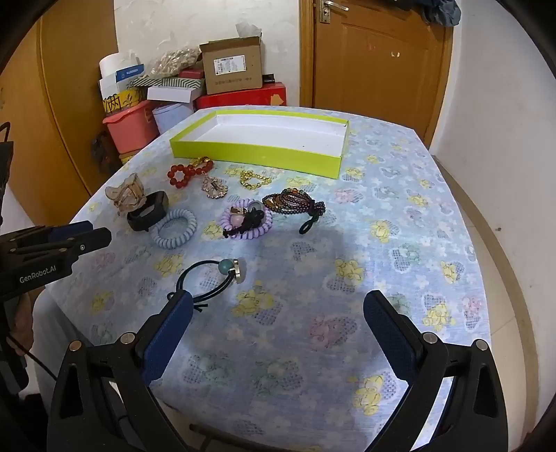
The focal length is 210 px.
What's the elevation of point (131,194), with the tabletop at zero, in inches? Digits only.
1.4
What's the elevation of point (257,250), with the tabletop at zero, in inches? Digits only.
0.0
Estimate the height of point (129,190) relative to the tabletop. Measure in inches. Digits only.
1.6
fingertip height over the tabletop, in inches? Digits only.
1.4
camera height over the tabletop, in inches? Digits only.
6.2
